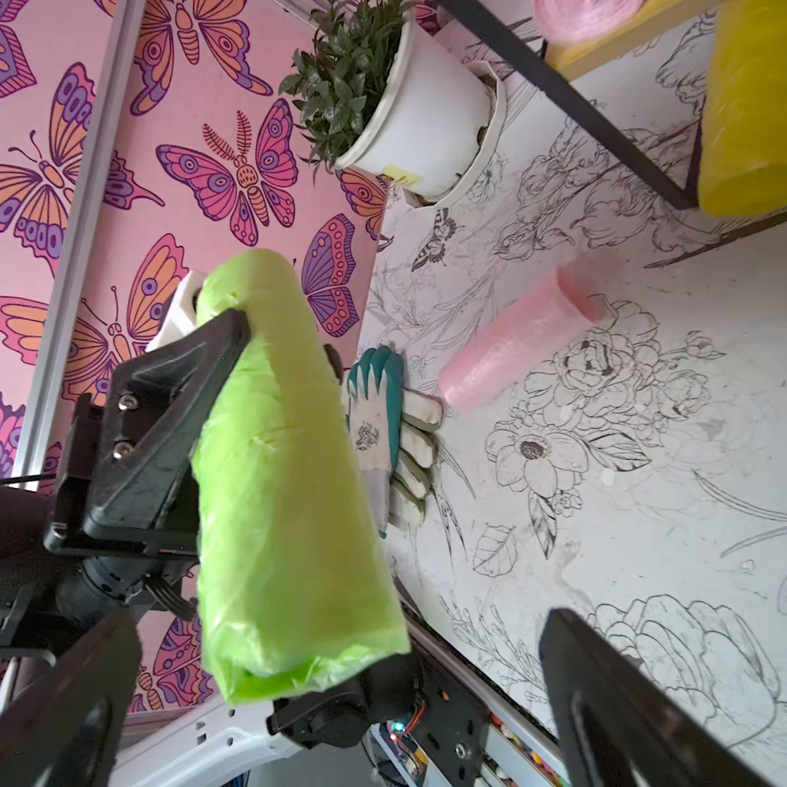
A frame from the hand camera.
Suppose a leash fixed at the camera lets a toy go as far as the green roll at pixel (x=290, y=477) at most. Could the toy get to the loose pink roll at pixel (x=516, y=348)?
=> No.
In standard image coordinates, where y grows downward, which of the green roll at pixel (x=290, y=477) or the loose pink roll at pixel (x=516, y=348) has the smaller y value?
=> The loose pink roll.
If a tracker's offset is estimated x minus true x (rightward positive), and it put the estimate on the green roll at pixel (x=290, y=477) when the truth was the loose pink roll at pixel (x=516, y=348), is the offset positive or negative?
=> Negative.
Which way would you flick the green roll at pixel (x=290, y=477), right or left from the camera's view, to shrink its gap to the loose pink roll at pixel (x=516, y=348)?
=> Right.
